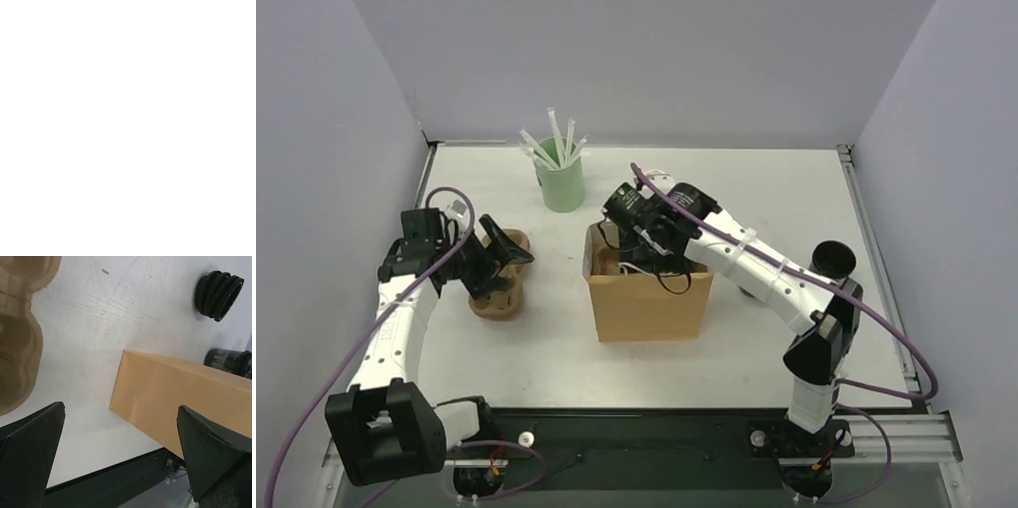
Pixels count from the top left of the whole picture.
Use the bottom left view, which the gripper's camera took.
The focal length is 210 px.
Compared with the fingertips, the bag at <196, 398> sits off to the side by 90 mm right.
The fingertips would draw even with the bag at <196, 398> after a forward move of 68 mm.
